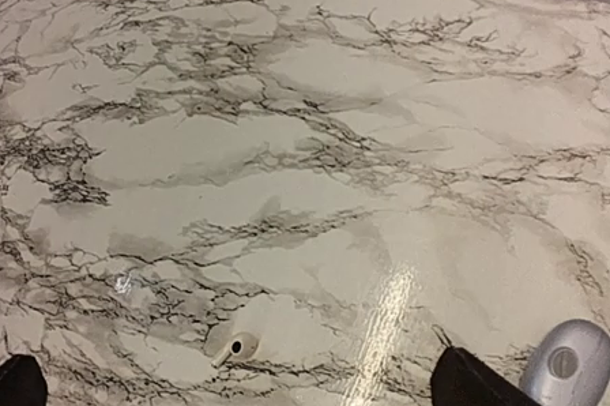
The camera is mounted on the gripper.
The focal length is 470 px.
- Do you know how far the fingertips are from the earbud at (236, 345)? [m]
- 0.188m.
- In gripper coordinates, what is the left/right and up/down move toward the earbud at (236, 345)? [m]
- Left 0.001m, down 0.138m.
